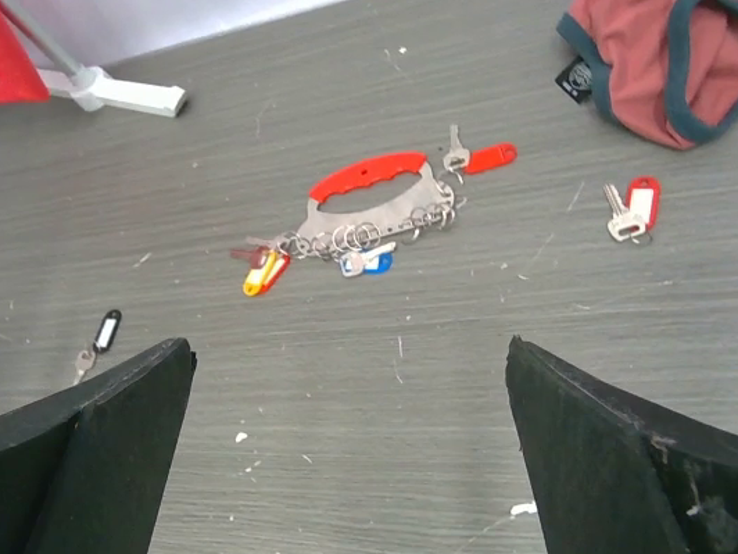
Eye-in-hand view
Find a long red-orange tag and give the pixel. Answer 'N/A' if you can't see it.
column 491, row 157
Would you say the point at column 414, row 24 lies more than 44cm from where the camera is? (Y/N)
Y
